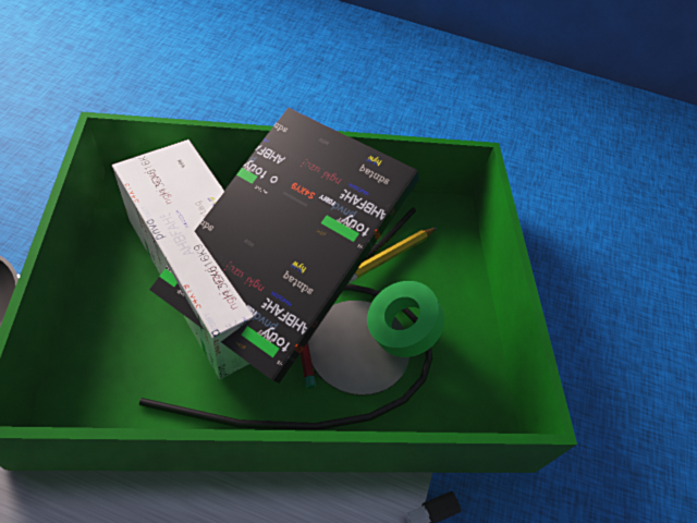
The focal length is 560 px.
Estimate the distance from the camera to the coaster seen at (x=353, y=352). (in centimeters)
Around 48.2 cm.
Can you measure the coaster seen at (x=353, y=352) to pixel (x=176, y=205) in centimeters?
It's about 19.3 cm.
How big is the depth gap between the pencil seen at (x=391, y=253) and the plug seen at (x=435, y=509) in centimeters?
Just about 12.3 cm.
